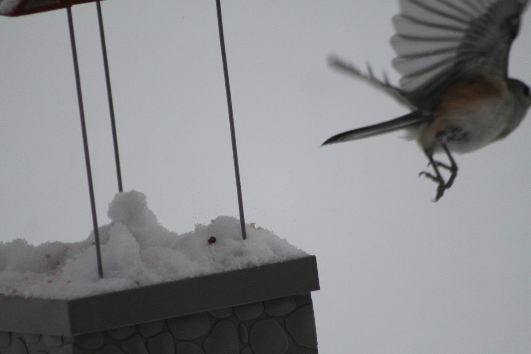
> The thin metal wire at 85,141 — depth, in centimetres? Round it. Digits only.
49
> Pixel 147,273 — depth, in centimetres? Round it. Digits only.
49
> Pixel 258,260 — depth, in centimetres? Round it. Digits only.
51
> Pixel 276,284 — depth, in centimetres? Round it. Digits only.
51
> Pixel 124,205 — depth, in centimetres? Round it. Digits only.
57
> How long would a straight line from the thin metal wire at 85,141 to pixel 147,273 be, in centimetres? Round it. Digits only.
9
